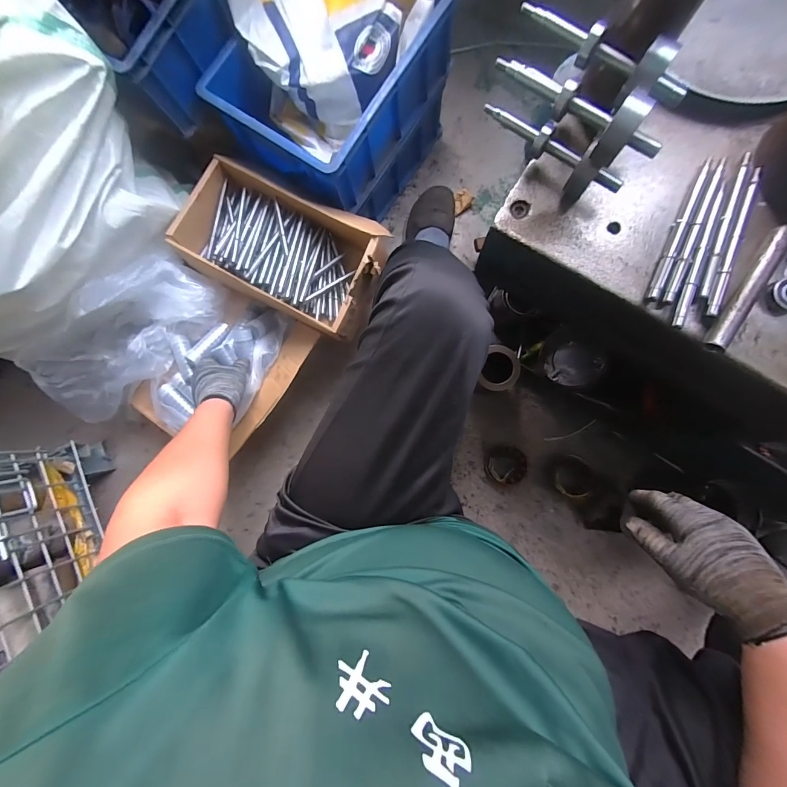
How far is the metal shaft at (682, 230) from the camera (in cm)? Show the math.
Endpoints: (711, 158), (647, 304)
Real size ≈ 16.7 cm
Size in pixels = √((711 - 647)² + (304 - 158)²) = 159 px
Focal length ≈ 360 px
Depth = focal length × real size / size in pixels = 360 × 16.7 / 159 = 37.8 cm
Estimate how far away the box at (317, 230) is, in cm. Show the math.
Endpoints: (172, 222), (367, 316)
Real size ≈ 41.3 cm
Size in pixels = √((367 - 172)² + (316 - 222)²) = 216 px
Depth = focal length × real size / size in pixels = 360 × 41.3 / 216 = 68.8 cm
